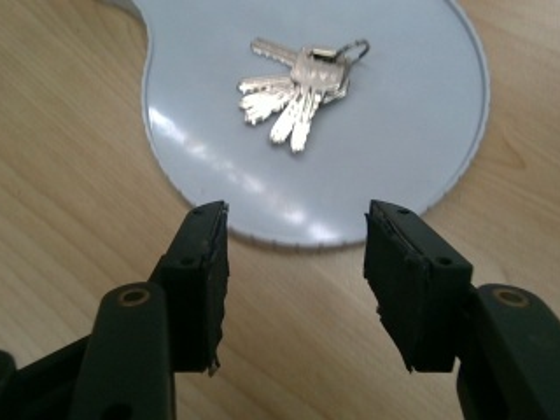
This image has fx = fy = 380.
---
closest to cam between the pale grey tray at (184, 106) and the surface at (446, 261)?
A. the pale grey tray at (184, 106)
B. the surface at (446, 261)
B. the surface at (446, 261)
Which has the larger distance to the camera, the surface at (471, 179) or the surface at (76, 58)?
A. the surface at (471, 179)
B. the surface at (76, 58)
B. the surface at (76, 58)
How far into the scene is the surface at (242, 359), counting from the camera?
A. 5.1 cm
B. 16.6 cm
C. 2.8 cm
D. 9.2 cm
B. 16.6 cm
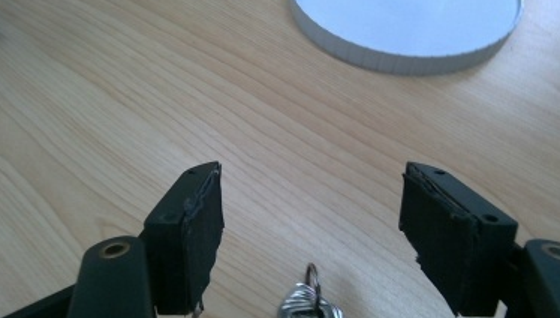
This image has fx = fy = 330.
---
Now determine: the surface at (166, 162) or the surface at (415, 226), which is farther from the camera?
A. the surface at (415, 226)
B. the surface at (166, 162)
B. the surface at (166, 162)
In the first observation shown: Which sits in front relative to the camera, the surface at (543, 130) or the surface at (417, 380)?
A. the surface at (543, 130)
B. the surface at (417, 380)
B. the surface at (417, 380)
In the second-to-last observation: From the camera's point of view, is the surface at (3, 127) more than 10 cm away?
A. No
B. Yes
B. Yes
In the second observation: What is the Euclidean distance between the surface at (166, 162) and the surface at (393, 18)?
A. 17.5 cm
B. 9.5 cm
A. 17.5 cm
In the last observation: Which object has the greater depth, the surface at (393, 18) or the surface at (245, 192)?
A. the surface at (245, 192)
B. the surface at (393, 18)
B. the surface at (393, 18)
